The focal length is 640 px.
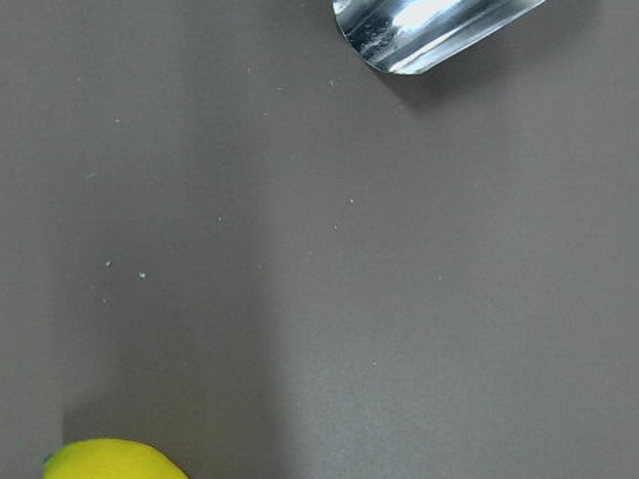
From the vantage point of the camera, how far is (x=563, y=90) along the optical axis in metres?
0.329

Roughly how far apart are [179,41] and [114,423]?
0.687ft

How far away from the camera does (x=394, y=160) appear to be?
1.099 ft

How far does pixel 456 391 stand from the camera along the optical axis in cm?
34.3

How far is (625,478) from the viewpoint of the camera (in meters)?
0.343

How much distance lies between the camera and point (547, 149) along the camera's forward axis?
1.087 feet

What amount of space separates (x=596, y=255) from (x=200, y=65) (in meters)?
0.232

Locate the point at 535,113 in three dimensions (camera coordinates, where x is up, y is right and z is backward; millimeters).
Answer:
(66, 113, -330)

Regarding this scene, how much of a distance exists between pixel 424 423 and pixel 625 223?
15.0 centimetres

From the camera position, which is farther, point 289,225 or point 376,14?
point 289,225

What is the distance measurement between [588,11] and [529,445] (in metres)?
0.231

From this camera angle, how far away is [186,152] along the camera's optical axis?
340 mm

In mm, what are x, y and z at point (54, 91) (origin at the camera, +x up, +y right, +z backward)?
(80, -143, -341)

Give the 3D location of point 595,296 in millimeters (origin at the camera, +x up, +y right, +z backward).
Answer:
(-30, 146, -336)

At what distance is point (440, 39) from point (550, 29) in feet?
0.206

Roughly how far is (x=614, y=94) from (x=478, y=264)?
0.113m

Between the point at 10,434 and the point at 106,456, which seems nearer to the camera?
the point at 106,456

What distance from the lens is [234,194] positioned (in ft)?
1.116

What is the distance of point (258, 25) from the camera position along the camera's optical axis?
13.12 inches

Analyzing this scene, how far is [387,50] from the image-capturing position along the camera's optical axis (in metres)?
0.319
